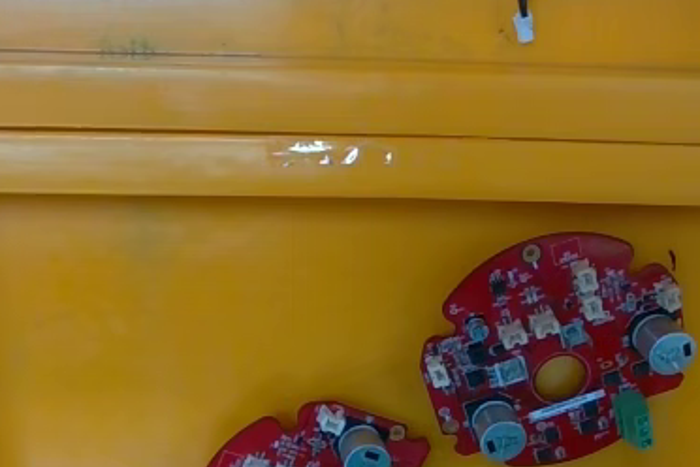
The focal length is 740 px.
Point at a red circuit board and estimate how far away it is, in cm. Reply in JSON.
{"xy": [503, 322], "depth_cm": 24.9}
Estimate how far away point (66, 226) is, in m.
0.25
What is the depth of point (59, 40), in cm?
23.3
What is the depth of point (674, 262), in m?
0.26
